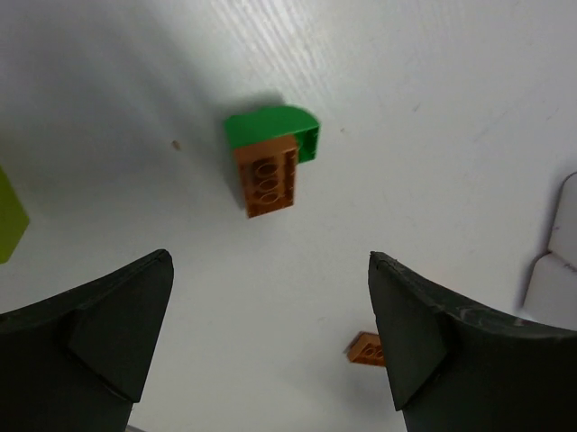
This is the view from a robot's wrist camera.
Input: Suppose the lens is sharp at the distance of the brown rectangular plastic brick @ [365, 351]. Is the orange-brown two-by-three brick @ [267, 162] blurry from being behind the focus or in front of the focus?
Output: in front of the focus
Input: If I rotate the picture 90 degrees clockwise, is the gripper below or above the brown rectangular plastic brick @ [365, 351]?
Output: above
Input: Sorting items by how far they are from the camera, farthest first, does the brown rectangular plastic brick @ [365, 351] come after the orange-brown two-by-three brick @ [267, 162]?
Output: no
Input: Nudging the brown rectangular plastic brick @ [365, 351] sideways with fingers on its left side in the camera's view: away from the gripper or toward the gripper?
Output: away from the gripper
